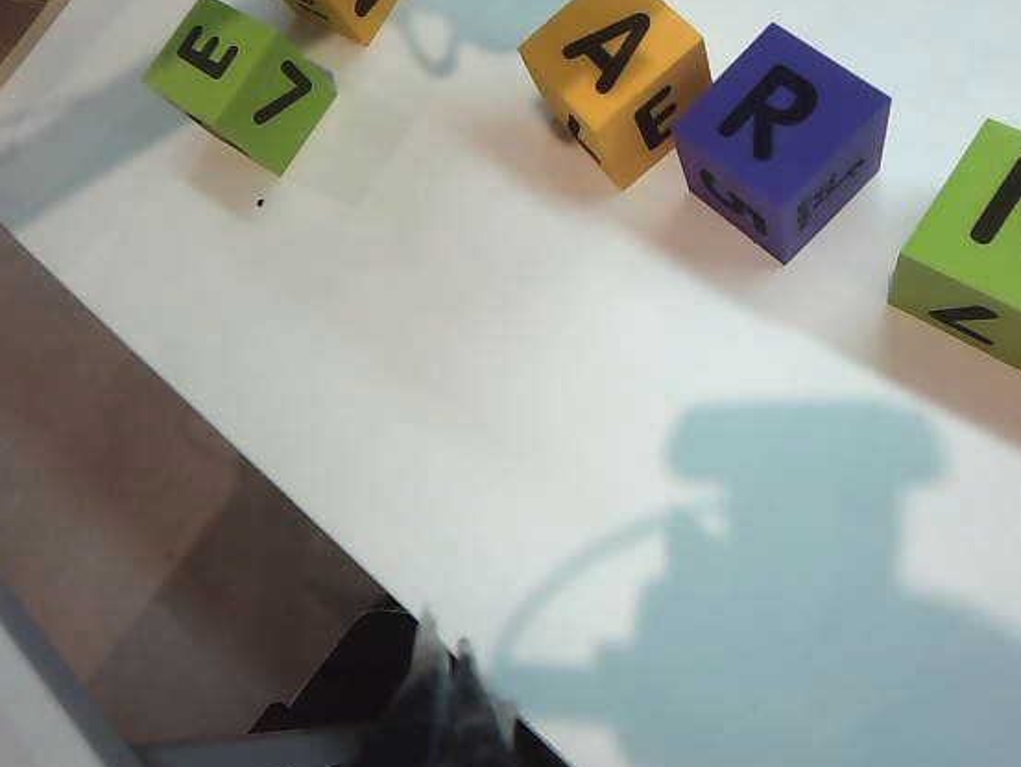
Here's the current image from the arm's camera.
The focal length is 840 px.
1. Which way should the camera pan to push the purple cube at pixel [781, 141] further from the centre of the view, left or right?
left
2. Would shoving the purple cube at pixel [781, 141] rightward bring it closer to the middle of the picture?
no
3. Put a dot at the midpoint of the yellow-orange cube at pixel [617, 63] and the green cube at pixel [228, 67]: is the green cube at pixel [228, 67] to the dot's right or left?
left
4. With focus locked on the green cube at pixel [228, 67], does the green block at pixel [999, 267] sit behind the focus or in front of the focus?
in front of the focus
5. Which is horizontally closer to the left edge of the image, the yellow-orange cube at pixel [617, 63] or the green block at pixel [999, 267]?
the yellow-orange cube
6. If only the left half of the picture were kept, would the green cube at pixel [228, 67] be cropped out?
no
